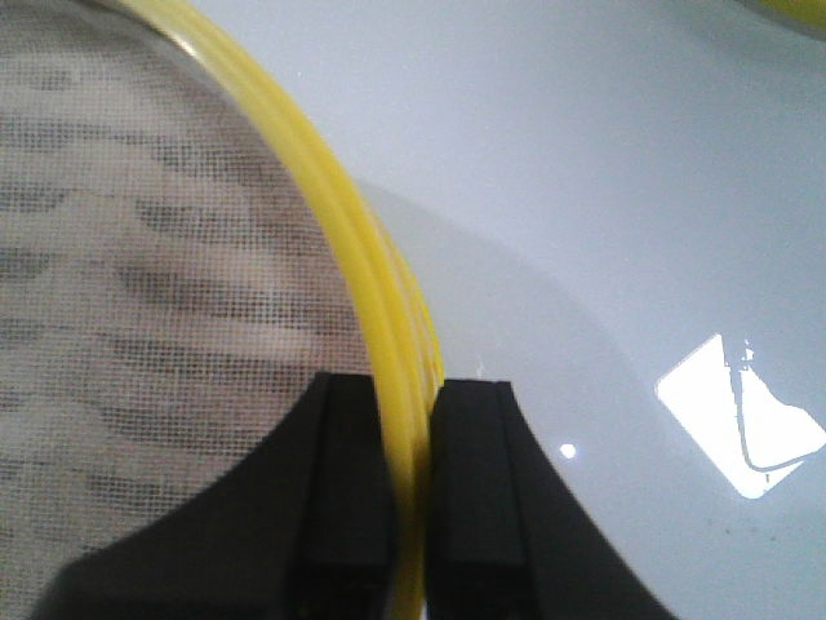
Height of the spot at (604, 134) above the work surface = 0.00 m
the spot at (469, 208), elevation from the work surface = 0.00 m
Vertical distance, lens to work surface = 0.24 m
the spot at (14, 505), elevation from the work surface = 0.09 m
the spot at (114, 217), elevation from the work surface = 0.09 m
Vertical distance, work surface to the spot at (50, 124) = 0.09 m
